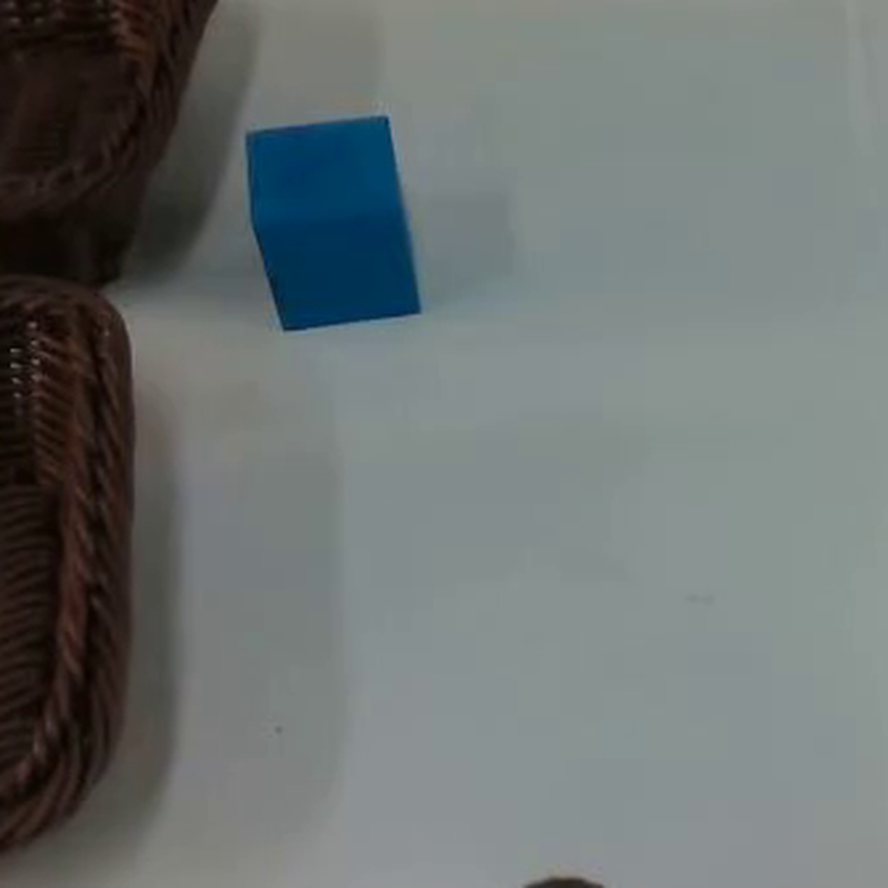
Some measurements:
Operator: Does the blue cube at [336, 223] have a width larger than 2 cm?
Robot: Yes
Operator: Depth of the blue cube at [336, 223] from the viewer?
Robot: 53.0 cm
